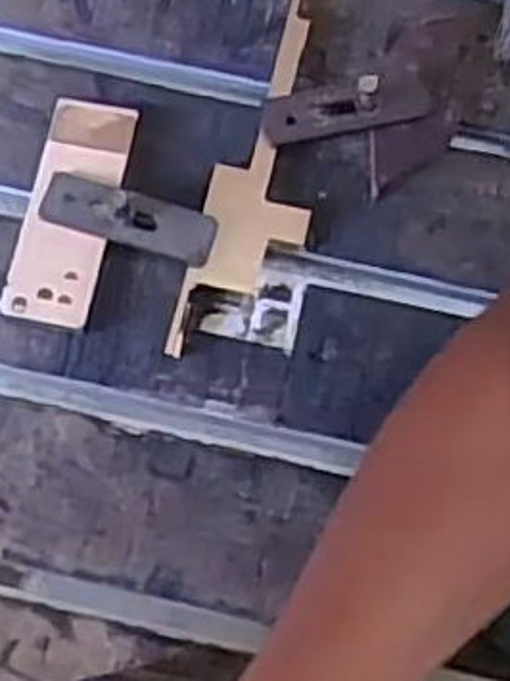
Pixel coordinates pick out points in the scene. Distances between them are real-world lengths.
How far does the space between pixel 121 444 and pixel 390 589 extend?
23.1 cm

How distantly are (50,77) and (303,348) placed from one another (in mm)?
224

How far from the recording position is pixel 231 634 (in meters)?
0.578

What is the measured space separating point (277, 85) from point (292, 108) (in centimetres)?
1.9

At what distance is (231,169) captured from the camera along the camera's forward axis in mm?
623

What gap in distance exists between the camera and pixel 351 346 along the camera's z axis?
1.998ft

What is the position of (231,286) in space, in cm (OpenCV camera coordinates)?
(-1.3, -3.1, 61.7)

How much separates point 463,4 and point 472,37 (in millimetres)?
25

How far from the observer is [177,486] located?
595mm

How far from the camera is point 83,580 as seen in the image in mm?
586

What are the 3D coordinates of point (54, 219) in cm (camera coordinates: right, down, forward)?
(-11.2, -6.8, 61.7)

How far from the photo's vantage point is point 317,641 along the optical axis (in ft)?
1.339

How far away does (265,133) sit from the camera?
0.626 meters

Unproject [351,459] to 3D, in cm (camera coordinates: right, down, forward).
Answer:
(5.3, 6.3, 59.9)

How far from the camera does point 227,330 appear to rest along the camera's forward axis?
24.33 inches

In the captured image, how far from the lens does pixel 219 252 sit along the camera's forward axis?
617 mm

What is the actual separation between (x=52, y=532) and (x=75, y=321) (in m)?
0.112

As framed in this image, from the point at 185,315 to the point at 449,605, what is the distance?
260mm
